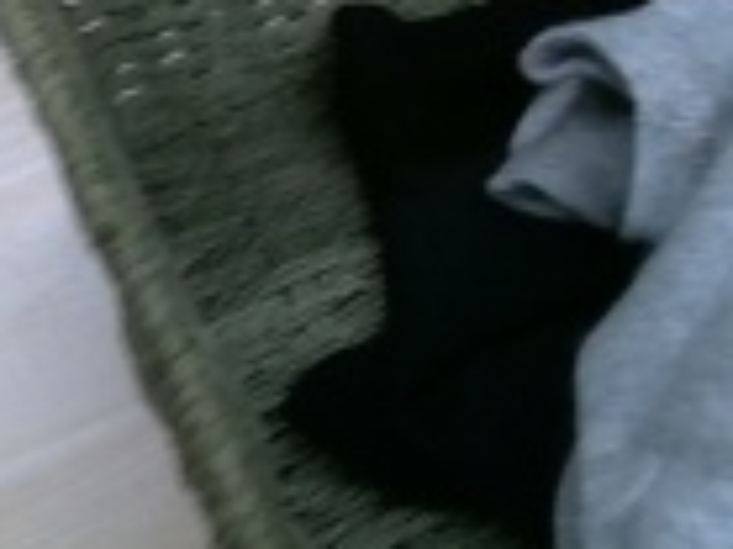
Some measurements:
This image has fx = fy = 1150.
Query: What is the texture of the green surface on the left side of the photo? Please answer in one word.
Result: Woven
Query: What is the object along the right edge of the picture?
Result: It is a piece of soft grey fabric, possibly a garment, with a folded edge.
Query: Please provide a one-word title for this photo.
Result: Laundry
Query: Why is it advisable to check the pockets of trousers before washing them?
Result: Items left in the pockets, such as tissues or coins, may be ruined or may damage the clothes or the washing machine.
Query: How far away from the viewer does the point seen at (x=456, y=245) sit?
Result: 23.9 cm.
